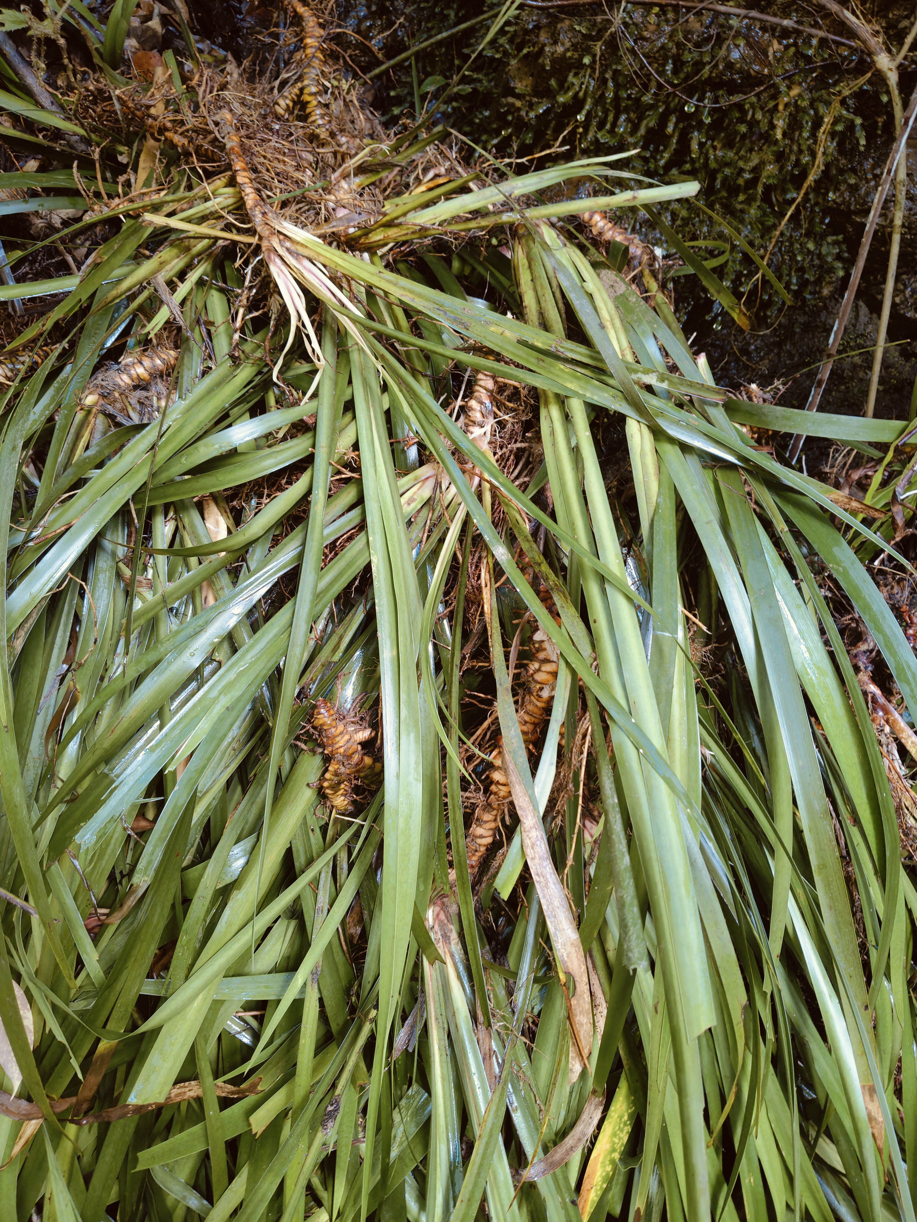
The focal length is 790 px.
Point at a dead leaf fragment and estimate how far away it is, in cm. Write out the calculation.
Pixel: (566, 1144)
Opposite edges: (514, 1183), (604, 1104)
Size in pixels = √((604 − 514)² + (1183 − 1104)²) = 120 px
Real size ≈ 4.2 cm
Distance = focal length × real size / size in pixels = 790 × 4.2 / 120 = 27.6 cm
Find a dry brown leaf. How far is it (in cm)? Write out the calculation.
Pixel: (555, 915)
Opposite edges: (486, 604), (588, 1058)
Size in pixels = √((588 − 486)² + (1058 − 604)²) = 465 px
Real size ≈ 16.4 cm
Distance = focal length × real size / size in pixels = 790 × 16.4 / 465 = 27.9 cm
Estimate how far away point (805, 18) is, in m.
0.40
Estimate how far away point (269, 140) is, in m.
0.35
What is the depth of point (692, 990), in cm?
24.5
